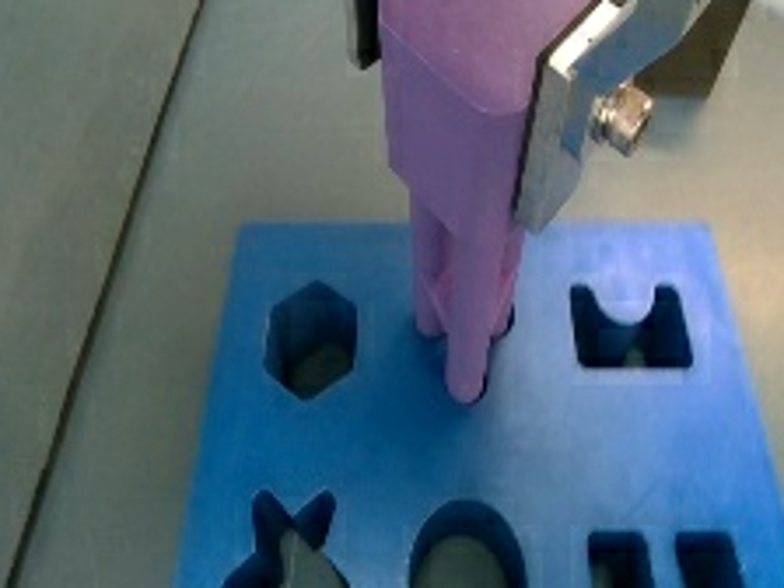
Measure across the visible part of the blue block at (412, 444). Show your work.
Physical size ≈ 22.2 cm
Opposite edges: (204, 444), (764, 444)
Size in pixels = 764 - 204 = 560 px
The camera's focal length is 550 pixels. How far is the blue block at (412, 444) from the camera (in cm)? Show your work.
Depth = focal length × physical size / size in pixels = 550 × 22.2 / 560 = 21.8 cm
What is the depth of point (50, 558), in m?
0.25
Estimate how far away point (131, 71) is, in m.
0.35
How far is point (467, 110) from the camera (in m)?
0.13
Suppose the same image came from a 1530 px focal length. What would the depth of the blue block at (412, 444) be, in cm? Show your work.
Depth = focal length × physical size / size in pixels = 1530 × 22.2 / 560 = 60.7 cm
